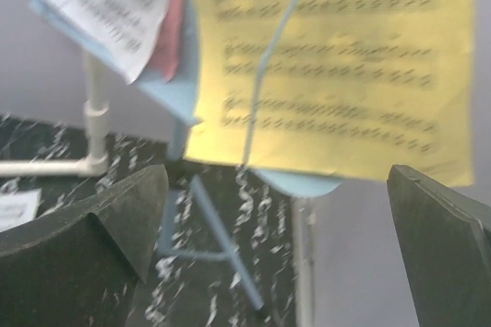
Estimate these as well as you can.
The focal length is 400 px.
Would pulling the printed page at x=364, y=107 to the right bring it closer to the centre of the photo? No.
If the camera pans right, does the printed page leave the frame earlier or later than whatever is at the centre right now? Later.
